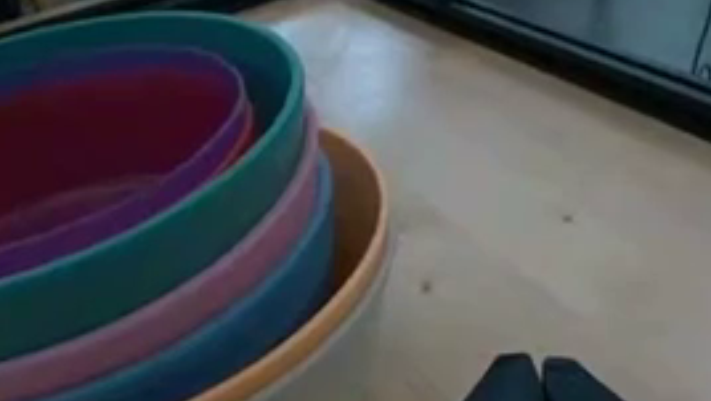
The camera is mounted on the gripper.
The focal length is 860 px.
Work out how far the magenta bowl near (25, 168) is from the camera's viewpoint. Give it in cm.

30.4

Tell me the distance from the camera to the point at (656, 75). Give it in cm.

43.6

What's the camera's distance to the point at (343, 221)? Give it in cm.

27.1

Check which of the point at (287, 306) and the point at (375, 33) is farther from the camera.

point at (375, 33)

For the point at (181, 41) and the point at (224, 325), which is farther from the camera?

point at (181, 41)

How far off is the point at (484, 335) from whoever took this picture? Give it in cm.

30.7

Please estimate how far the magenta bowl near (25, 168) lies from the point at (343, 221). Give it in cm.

11.4

